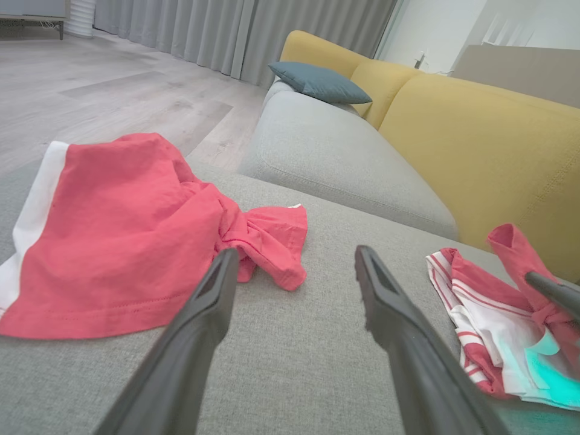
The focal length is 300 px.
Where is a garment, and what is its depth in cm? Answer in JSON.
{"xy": [124, 228], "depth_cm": 22.9}
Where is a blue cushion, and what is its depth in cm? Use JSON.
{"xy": [317, 82], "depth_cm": 157.9}
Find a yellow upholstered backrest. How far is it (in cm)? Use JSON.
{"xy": [527, 162], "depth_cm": 64.9}
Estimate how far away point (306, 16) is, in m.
3.14
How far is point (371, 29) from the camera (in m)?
3.20
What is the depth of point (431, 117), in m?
1.11
